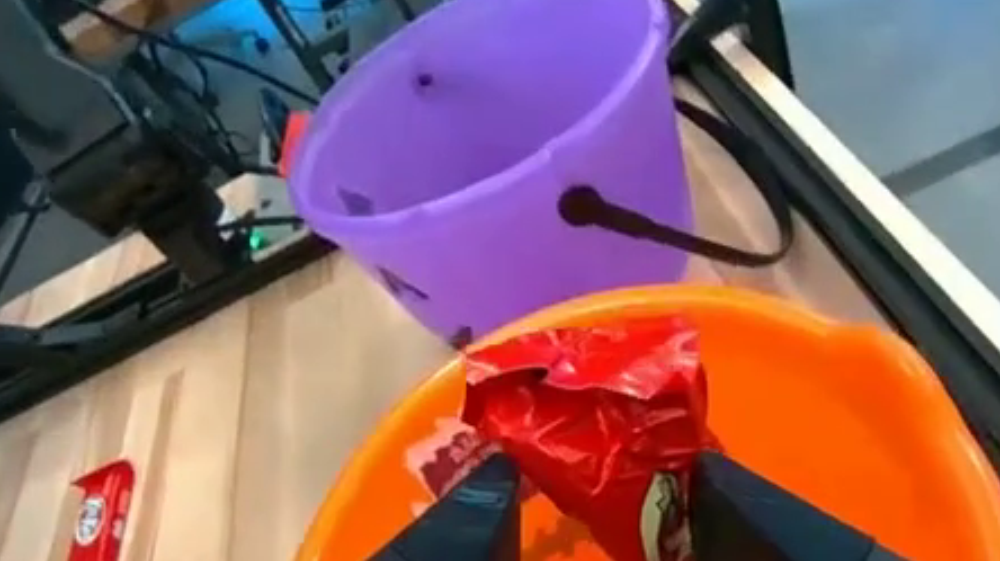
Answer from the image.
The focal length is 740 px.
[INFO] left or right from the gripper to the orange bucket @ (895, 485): right
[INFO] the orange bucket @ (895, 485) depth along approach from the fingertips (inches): 1.9
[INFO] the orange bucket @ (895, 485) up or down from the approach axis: down
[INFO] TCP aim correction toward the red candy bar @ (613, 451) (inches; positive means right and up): [-0.1, 0.3]
